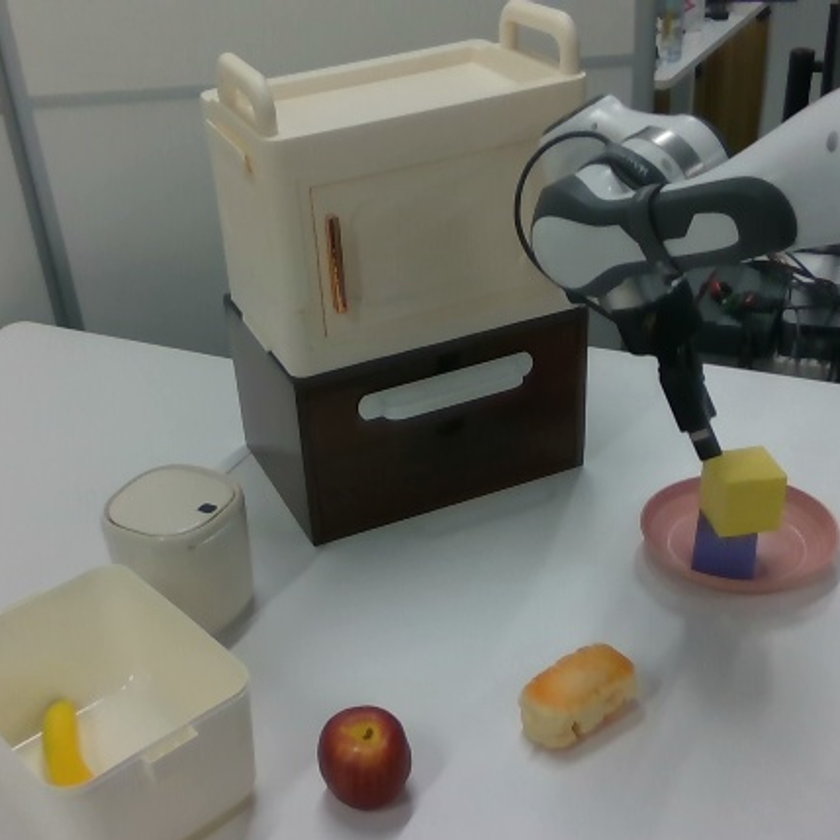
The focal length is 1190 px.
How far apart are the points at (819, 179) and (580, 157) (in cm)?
29.3
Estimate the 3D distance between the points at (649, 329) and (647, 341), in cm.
1.2
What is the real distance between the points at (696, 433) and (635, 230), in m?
0.291
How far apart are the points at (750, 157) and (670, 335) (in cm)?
30.3
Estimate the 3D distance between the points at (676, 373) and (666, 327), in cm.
4.5
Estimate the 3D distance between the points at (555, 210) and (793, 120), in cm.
20.3
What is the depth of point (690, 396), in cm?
109.1
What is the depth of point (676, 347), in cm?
110.8
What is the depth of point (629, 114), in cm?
101.8
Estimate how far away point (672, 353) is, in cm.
111.0
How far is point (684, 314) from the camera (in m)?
1.102
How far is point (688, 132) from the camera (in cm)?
97.5
